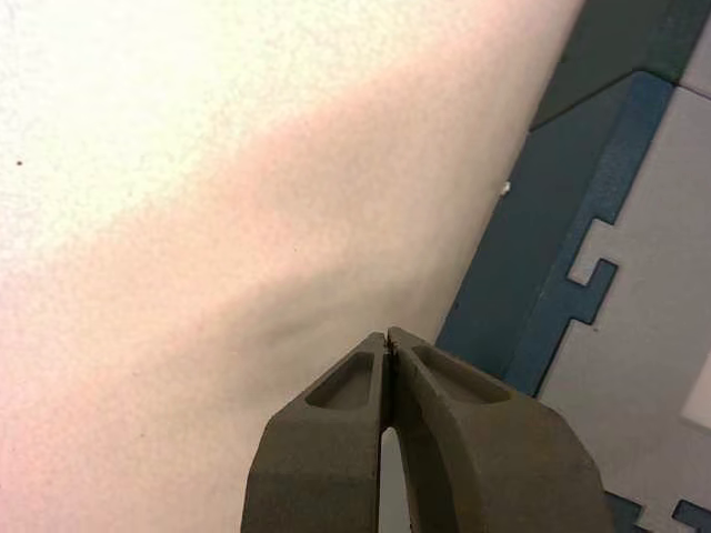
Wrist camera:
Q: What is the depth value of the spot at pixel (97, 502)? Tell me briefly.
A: That's 20.2 cm.
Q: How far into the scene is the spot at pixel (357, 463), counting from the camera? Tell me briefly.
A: 7.2 cm or so.
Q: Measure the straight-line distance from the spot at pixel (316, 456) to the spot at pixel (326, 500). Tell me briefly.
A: It's about 0.7 cm.
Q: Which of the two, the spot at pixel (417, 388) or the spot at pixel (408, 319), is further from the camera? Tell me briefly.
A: the spot at pixel (408, 319)
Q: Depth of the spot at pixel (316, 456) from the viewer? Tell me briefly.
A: 7.4 cm or so.
